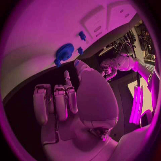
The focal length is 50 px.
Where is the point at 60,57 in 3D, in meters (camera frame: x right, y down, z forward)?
(-0.055, -0.053, 0.122)

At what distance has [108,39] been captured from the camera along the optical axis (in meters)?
0.237

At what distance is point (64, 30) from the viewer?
6.4cm

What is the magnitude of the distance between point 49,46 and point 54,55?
4.2 cm

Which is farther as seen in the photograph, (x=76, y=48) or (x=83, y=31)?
(x=76, y=48)

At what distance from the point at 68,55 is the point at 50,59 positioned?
5.6cm

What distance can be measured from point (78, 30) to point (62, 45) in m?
0.048

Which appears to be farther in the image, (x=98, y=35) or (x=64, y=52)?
(x=98, y=35)

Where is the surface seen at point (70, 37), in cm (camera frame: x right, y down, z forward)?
(-2.1, -8.4, 9.3)

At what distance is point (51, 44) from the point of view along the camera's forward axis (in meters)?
0.072

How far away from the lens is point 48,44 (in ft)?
0.223

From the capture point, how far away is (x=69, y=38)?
0.091 m

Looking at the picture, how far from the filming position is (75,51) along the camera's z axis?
183 mm

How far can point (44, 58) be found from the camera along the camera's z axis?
0.089 meters

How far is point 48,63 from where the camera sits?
12.7 centimetres

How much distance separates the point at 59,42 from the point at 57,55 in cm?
3.5

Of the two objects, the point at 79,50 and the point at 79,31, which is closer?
the point at 79,31

